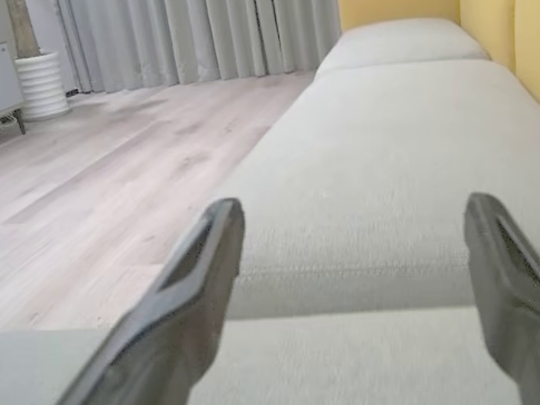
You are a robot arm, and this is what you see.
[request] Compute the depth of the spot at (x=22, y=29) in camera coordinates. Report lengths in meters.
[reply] 3.190 meters.
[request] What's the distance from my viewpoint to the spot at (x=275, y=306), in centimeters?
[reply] 58.2 centimeters.
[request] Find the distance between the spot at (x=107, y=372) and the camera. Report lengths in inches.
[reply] 2.9 inches.
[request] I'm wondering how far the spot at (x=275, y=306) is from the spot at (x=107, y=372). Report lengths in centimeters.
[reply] 51.7 centimeters.
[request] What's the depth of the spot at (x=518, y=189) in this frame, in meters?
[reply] 0.605 meters.
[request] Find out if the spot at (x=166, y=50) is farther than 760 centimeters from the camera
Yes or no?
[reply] No.
